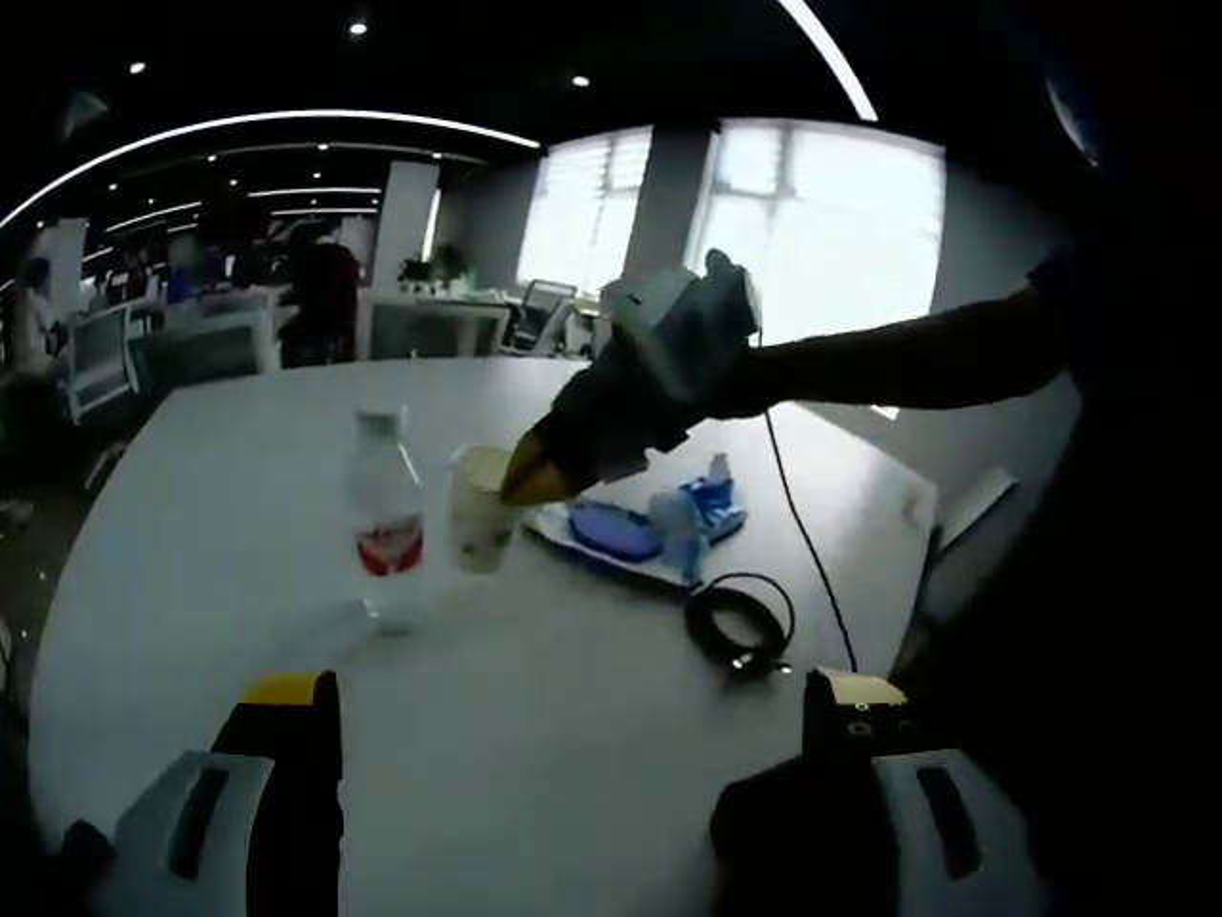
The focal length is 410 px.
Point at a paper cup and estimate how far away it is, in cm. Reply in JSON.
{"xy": [482, 520], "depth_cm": 29.5}
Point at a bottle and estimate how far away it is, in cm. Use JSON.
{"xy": [384, 482], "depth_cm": 22.9}
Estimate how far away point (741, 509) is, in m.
0.55
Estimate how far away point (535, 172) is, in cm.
374.5
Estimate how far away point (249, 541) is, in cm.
31.8
